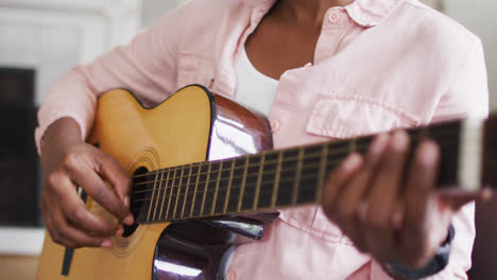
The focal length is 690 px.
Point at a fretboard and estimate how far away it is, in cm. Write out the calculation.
Pixel: (264, 178)
Edge pixels: (131, 204), (459, 140)
Apparent span = √((459 − 131)² + (204 − 140)²) = 334 px
True span ≈ 41.0 cm
Distance = focal length × true span ÷ apparent span = 690 × 41.0 ÷ 334 = 84.7 cm
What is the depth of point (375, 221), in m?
0.719
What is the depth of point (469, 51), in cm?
96.5
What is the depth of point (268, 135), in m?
1.055
